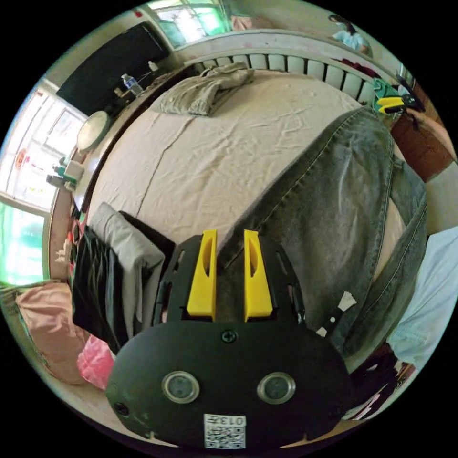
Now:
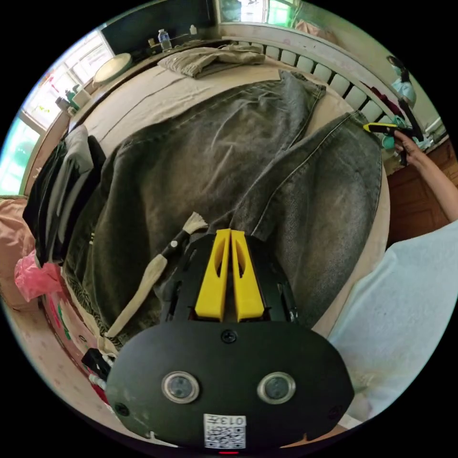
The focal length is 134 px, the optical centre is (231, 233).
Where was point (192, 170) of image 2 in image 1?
[295, 224]
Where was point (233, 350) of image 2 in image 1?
on the gripper
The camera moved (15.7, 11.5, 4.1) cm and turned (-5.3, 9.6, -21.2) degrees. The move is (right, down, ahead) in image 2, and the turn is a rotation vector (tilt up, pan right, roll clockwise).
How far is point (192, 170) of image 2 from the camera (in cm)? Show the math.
Match in image 1: (295, 224)
Lens distortion: too large to triangulate
Estimated depth ≈ 22.6 cm
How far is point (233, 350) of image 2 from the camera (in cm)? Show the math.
Match in image 1: it moves with the camera, so can't triangulate
Estimated depth ≈ 4.1 cm
